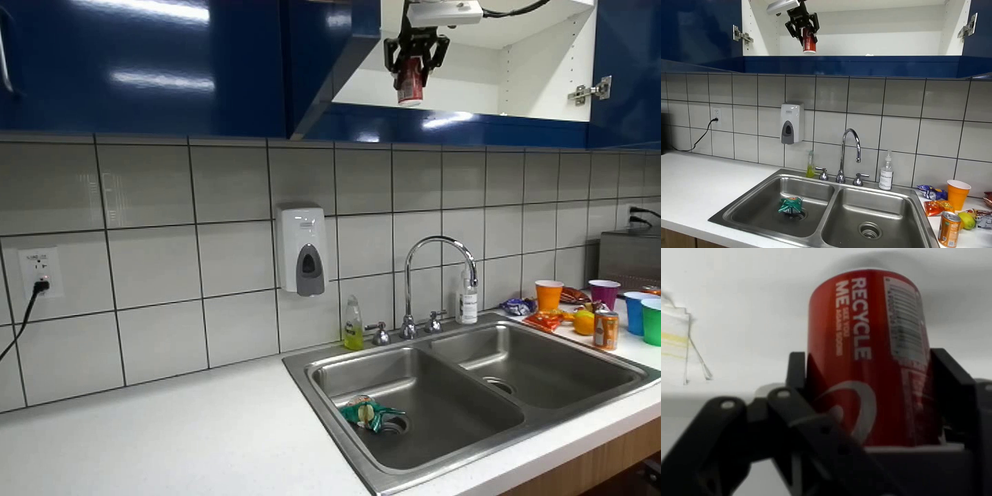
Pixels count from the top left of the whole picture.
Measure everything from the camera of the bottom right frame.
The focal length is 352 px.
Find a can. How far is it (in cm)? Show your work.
Pixel: (867, 320)
Edges: (807, 366), (929, 353)
Size in the image = sqrt((929 - 807)^2 + (366 - 353)^2) = 123 px
Real size: about 5.2 cm
Distance = focal length * real size / size in the image = 352 * 5.2 / 123 = 14.9 cm
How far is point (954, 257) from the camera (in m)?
0.182
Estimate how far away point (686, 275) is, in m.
0.216
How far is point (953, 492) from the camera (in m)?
0.081
